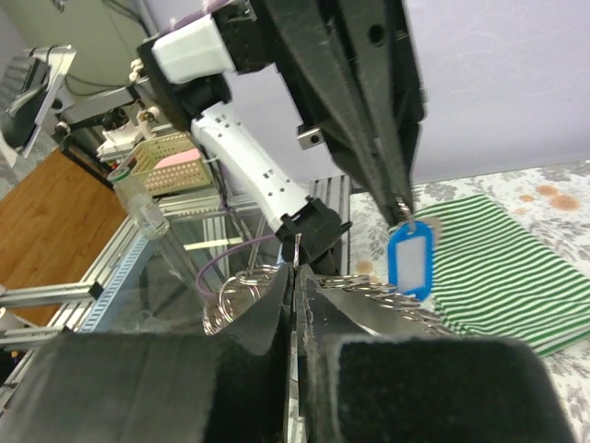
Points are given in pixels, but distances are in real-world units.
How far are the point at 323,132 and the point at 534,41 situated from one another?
23.86 inches

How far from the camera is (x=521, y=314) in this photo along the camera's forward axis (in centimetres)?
45.5

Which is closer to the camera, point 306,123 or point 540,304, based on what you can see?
point 306,123

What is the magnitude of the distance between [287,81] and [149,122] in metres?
1.267

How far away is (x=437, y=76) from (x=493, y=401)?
73.1 centimetres

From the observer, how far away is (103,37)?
2054 millimetres

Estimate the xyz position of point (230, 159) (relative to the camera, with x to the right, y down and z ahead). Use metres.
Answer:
(-0.095, -0.092, 0.501)

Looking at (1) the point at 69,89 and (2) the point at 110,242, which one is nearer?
(1) the point at 69,89

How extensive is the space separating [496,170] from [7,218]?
2.036 metres

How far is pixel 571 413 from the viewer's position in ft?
1.219

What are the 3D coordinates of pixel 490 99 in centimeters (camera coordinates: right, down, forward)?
(36.2, -23.8, 67.2)

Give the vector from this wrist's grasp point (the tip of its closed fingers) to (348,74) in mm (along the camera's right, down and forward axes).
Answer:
(24, -87, 14)

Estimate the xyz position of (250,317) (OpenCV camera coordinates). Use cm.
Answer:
(-1.2, 2.3, 9.0)

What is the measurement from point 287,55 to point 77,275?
6.882 feet

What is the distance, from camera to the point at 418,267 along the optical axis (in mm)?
166

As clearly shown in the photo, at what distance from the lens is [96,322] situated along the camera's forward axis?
668 millimetres

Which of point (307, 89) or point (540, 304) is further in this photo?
point (540, 304)

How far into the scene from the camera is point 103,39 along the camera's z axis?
2.058m

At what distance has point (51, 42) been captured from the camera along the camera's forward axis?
2094 millimetres

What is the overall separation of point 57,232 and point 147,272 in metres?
1.497

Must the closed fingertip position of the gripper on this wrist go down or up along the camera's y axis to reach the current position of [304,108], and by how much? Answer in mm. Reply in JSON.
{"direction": "up", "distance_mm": 88}

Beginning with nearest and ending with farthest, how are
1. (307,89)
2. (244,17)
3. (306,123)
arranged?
(307,89) → (306,123) → (244,17)

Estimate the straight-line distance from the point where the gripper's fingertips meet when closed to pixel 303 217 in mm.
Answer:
353

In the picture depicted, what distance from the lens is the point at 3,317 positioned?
720 mm

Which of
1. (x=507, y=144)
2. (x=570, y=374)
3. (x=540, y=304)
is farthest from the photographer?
(x=507, y=144)

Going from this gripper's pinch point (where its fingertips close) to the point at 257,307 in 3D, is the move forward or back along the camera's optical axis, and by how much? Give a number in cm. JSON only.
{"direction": "back", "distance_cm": 5.3}

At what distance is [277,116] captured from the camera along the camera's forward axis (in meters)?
0.750
